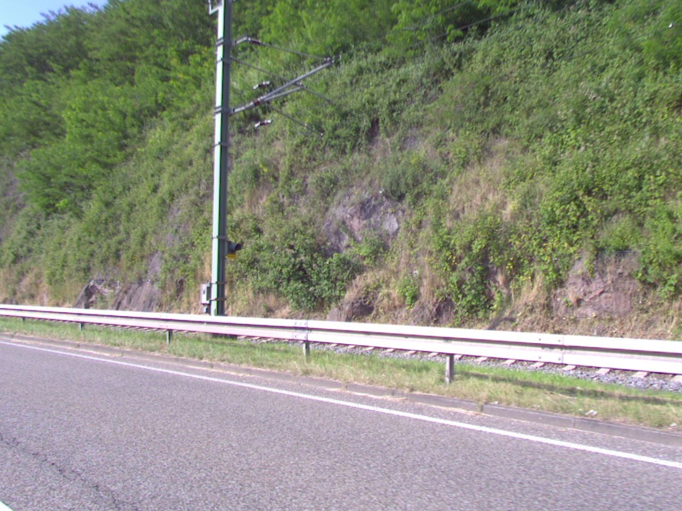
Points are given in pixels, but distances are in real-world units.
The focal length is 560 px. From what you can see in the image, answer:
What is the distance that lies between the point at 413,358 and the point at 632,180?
858 cm

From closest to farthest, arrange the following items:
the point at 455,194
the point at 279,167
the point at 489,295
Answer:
the point at 489,295
the point at 455,194
the point at 279,167

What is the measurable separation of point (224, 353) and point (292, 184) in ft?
49.5

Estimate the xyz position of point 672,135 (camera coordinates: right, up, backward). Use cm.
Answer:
(867, 304, -1458)

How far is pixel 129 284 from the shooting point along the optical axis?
30.2 metres

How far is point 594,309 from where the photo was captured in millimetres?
14553

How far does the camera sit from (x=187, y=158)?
1190 inches

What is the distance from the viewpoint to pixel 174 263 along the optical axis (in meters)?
27.7

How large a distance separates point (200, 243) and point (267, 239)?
4.13 meters

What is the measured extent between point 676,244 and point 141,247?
25594mm

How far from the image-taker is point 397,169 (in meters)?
20.6

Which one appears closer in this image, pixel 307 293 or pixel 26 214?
pixel 307 293

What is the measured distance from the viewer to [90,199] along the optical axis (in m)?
37.4

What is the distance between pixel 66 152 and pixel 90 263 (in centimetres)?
833

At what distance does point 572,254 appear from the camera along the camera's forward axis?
1503cm

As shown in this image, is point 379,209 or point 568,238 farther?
point 379,209

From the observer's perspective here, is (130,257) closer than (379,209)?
No

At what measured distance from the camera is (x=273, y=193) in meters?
24.6

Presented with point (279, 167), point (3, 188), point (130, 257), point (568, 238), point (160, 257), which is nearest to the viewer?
point (568, 238)

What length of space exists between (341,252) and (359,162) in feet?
12.7

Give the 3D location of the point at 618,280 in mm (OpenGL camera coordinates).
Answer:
(7074, -628, -14116)

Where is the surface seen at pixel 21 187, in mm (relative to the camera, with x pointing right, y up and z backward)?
(-24741, 5065, -44712)

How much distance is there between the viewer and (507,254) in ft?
53.5
